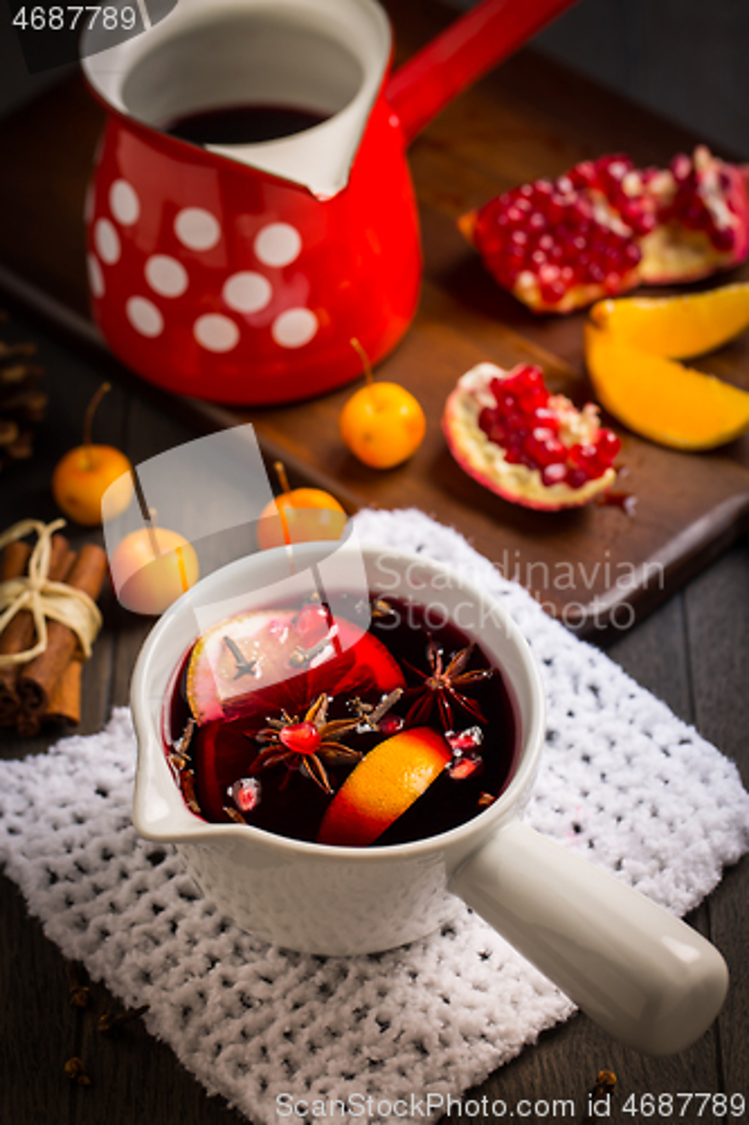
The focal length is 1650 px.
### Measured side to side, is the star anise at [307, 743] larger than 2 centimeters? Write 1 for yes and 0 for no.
1

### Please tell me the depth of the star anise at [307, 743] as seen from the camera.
about 44.5 centimeters

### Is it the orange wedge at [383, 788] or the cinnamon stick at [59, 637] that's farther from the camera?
the cinnamon stick

